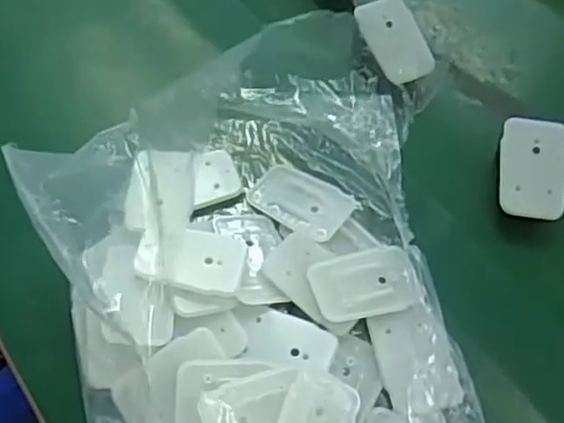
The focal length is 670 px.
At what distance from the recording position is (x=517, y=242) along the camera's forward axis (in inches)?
18.49

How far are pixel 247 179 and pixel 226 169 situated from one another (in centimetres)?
1.7

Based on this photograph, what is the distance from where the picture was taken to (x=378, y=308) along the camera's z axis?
424mm

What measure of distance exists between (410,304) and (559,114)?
0.49m

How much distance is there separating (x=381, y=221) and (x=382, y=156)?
4.4 centimetres

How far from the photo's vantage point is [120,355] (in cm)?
38.8

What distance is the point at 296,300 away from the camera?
1.377ft

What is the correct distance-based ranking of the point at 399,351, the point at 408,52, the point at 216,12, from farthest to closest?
the point at 216,12
the point at 408,52
the point at 399,351

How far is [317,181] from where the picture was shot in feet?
1.56

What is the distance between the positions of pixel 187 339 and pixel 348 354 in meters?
0.10

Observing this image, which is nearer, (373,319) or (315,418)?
(315,418)

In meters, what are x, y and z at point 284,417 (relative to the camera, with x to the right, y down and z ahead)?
(0.001, 0.115, 0.370)

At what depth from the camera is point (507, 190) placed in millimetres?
464

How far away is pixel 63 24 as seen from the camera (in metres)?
0.63

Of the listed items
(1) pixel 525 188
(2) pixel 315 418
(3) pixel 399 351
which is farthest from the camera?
(1) pixel 525 188

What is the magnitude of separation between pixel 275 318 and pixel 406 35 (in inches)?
9.71

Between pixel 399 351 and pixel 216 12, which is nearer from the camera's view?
pixel 399 351

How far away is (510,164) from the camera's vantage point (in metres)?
0.47

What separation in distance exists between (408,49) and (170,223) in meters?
0.23

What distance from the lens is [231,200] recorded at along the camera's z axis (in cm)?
46.1

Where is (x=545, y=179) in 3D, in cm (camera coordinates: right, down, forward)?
(17.4, -2.1, 46.6)

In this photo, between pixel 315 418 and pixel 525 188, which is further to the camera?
pixel 525 188

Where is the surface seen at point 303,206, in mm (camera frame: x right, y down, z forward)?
(14, -3, 462)
